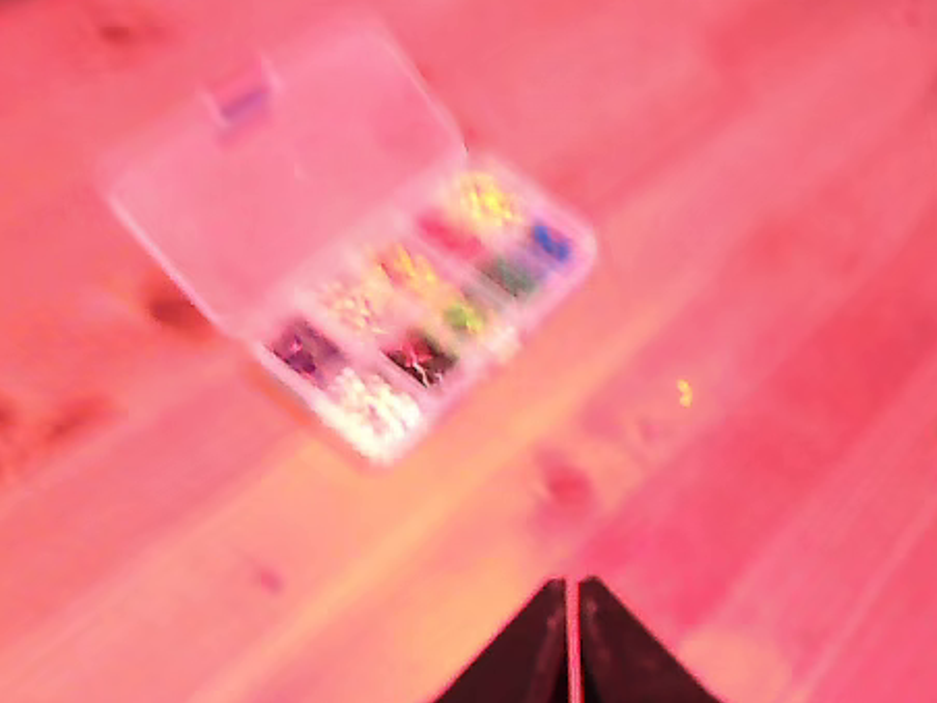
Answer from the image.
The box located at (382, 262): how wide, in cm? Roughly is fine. 14 cm
